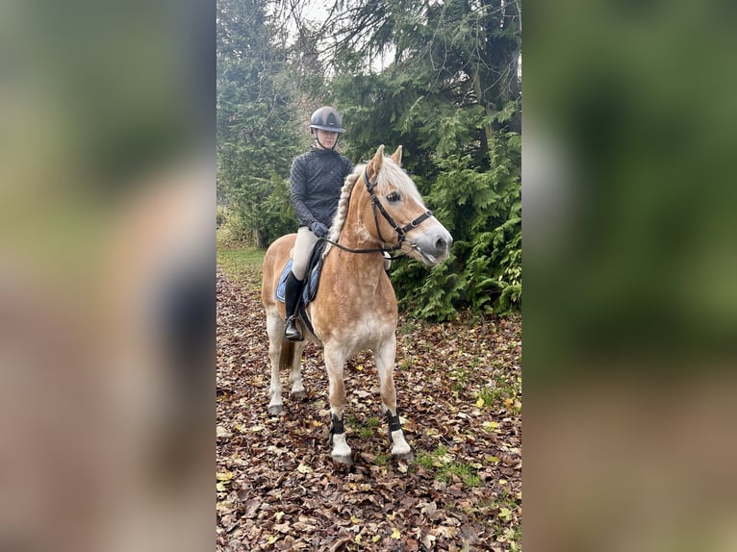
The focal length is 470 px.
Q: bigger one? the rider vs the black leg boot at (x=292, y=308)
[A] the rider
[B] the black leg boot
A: A
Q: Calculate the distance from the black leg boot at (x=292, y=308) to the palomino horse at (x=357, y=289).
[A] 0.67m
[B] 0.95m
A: A
